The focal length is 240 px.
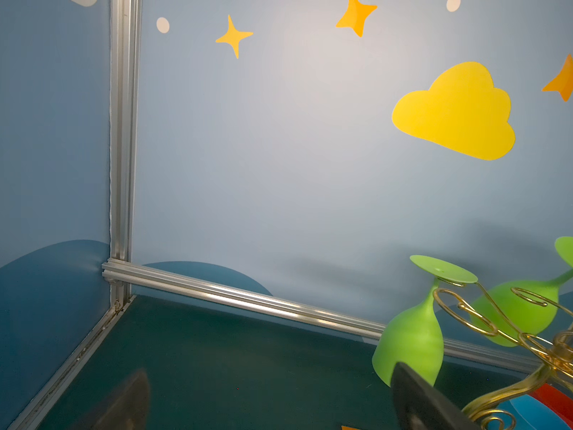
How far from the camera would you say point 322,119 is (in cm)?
47.7

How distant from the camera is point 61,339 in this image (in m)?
0.375

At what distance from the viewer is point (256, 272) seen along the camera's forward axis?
0.569 metres

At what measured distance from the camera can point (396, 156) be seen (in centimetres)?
50.8

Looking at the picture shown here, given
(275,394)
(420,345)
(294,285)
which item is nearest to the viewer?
(420,345)

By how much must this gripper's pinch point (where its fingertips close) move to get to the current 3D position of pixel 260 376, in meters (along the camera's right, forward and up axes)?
(-0.044, 0.366, -0.243)

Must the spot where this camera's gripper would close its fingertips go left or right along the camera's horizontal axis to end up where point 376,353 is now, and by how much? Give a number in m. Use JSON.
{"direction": "right", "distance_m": 0.143}

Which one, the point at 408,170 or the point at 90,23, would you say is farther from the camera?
the point at 408,170

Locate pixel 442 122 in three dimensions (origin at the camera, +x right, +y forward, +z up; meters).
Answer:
(0.288, 0.495, 0.157)

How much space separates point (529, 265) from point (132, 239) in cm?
93.8

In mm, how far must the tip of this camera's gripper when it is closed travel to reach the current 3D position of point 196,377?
424

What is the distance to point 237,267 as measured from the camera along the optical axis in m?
0.562

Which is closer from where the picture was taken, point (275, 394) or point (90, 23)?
point (90, 23)

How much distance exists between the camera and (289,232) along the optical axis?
0.543 m

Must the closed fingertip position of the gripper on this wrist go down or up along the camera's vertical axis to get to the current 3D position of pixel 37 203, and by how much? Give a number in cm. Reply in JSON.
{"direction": "up", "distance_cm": 7.5}

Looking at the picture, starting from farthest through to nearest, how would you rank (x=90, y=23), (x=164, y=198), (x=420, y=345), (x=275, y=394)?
(x=164, y=198)
(x=275, y=394)
(x=90, y=23)
(x=420, y=345)

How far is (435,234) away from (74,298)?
74.6cm

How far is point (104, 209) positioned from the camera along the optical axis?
17.86 inches

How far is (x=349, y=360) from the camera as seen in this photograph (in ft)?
1.862

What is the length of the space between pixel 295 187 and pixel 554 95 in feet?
1.579

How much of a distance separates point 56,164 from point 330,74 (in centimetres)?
45.5

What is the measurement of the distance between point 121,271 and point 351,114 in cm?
55.1

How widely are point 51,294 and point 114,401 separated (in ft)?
1.429

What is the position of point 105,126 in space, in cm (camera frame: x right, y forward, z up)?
(-32.4, 42.1, 14.5)

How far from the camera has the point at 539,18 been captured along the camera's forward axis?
0.458m

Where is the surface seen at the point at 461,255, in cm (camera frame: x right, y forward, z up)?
(40.7, 59.5, -9.2)

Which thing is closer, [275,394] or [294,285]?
[275,394]
